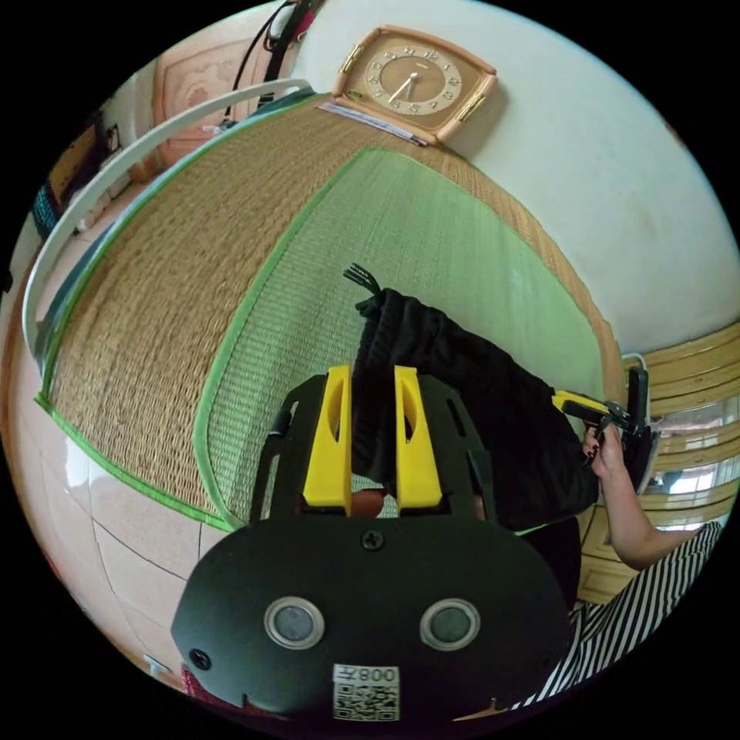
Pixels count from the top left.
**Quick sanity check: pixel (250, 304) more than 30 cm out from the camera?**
no

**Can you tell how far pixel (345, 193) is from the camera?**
28.8 cm or so.

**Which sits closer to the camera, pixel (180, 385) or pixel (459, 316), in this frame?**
Going with pixel (180, 385).

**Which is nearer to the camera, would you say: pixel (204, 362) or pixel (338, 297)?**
Pixel (204, 362), by the look of it.

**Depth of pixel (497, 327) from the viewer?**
Somewhere near 36.4 cm.

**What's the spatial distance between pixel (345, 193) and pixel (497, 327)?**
My estimate is 36.5 cm.

